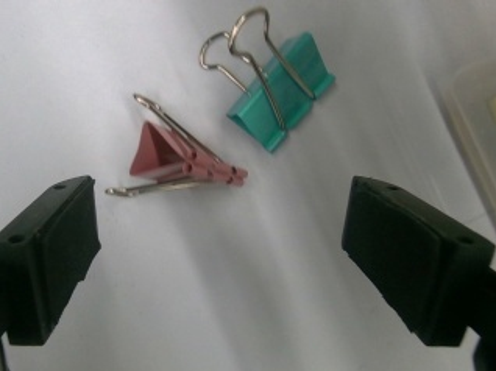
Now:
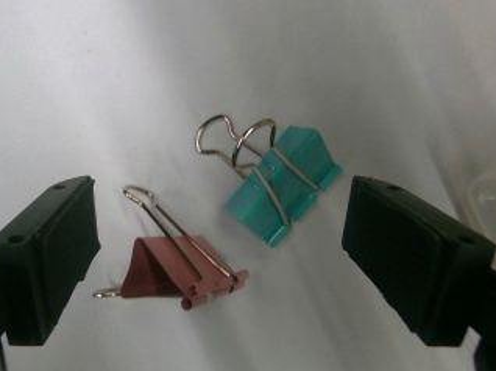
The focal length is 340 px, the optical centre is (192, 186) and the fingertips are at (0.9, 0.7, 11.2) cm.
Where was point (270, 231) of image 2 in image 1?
[268, 138]
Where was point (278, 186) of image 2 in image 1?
[276, 91]
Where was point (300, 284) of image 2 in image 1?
[296, 190]
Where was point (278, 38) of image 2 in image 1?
out of view
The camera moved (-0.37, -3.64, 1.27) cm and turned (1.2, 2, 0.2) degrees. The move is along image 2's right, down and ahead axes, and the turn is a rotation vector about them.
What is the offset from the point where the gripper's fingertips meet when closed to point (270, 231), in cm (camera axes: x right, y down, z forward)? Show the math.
Same point in image 1: (268, 138)
Lens distortion: small
Corrected for the turn = (268, 138) rotated by (-1.2, -2, -0.2) degrees = (255, 145)
Disparity in y = 145 - 231 = -86 px
Pixels from centre = 145 - 186 = -41 px
Depth = (focal length * move down - pixels from centre * move ahead) / disparity = (340 * (-3.64) - (-41) * 1.27) / (-86) = (-1237.6 - (-52.07)) / (-86) = -1185.53 / (-86) = 13.8 cm
Right of the camera = (x - centre x) * depth / focal length = (270 - 192) * 13.8 / 340 = 3.2 cm
Down from the camera = (y - centre y) * depth / focal length = (231 - 186) * 13.8 / 340 = 1.8 cm
Offset = (right, down, depth) - fingertips = (3.2, 1.8, 13.8) - (0.9, 0.7, 11.2) = (2.3, 1.1, 2.6) cm
Between the fingers? no
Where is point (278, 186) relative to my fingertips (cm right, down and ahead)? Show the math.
Same point in image 1: (276, 91)
Lens distortion: small
Corrected for the turn = (276, 91) rotated by (-1.2, -2, -0.2) degrees = (263, 99)
Disparity in y = 99 - 186 = -87 px
Pixels from centre = 99 - 186 = -87 px
Depth = (focal length * move down - pixels from centre * move ahead) / disparity = (340 * (-3.64) - (-87) * 1.27) / (-87) = (-1237.6 - (-110.49)) / (-87) = -1127.11 / (-87) = 13.0 cm
Right of the camera = (x - centre x) * depth / focal length = (278 - 192) * 13.0 / 340 = 3.3 cm
Down from the camera = (y - centre y) * depth / focal length = (186 - 186) * 13.0 / 340 = 0.0 cm
Offset = (right, down, depth) - fingertips = (3.3, 0.0, 13.0) - (0.9, 0.7, 11.2) = (2.4, -0.7, 1.8) cm
Between the fingers? no
